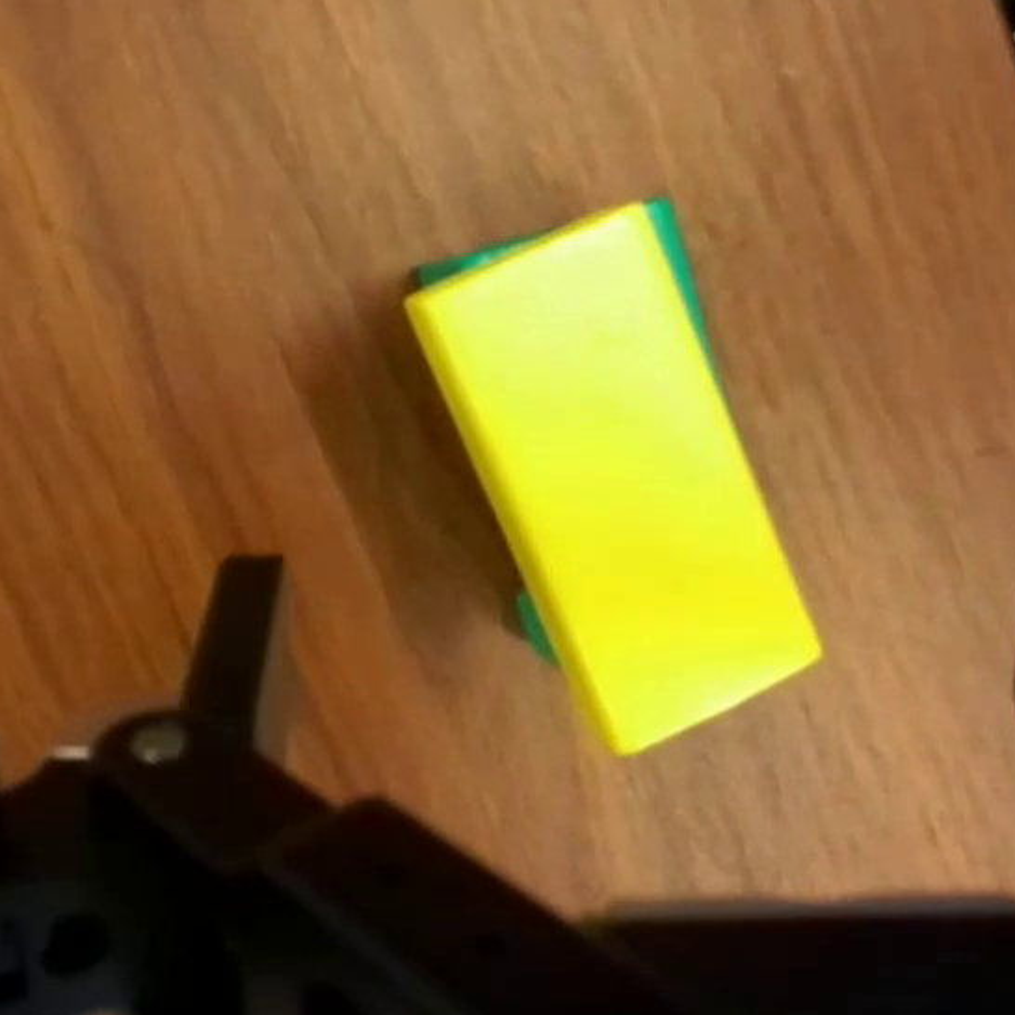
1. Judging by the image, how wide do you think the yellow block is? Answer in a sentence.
The true width of the yellow block is 29 millimeters.
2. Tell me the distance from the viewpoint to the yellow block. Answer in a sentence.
The distance from the camera to the yellow block is 153 millimeters.
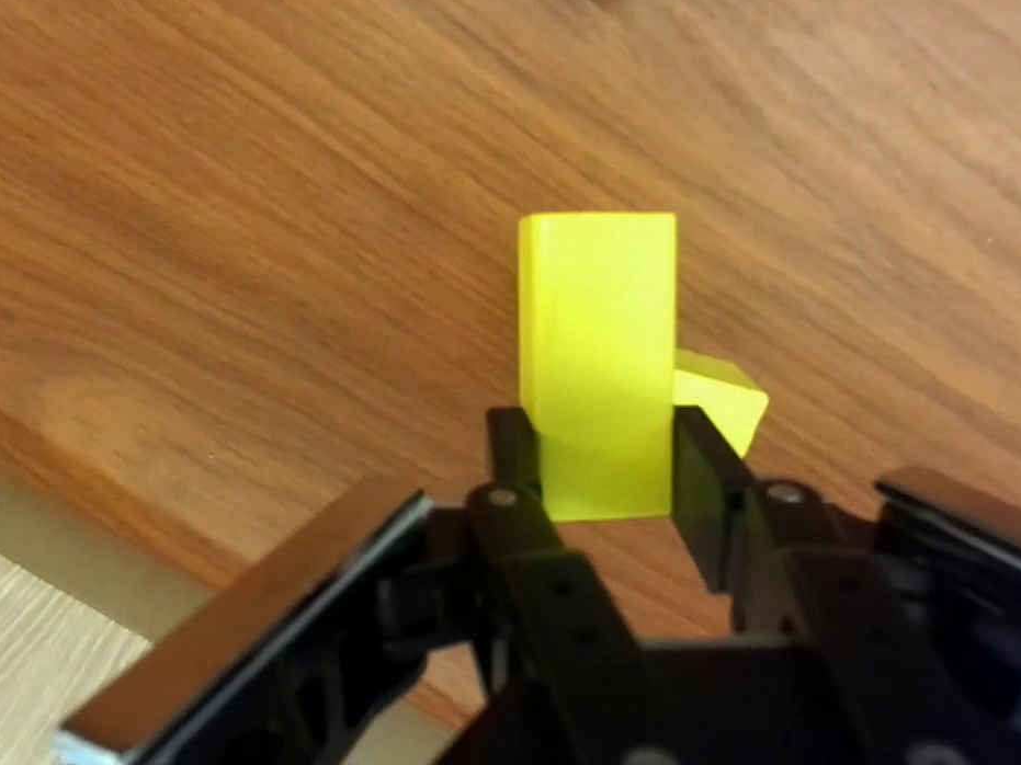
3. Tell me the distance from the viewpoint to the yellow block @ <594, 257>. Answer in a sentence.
The distance from the camera to the yellow block @ <594, 257> is 151 millimeters.
